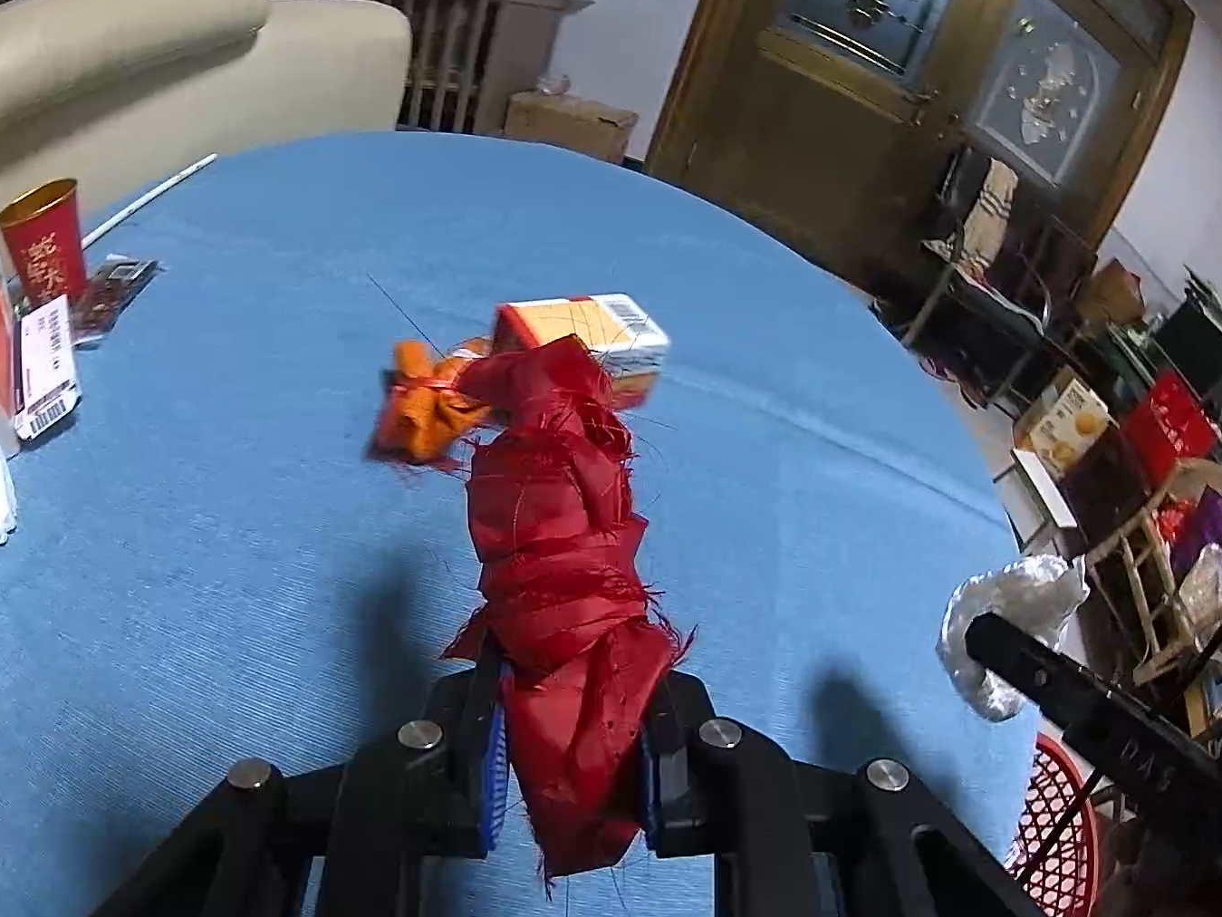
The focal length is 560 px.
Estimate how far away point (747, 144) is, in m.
2.09
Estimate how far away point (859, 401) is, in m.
0.39
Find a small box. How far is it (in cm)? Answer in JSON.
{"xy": [619, 333], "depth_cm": 27.6}
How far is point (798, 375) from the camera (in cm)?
38.6
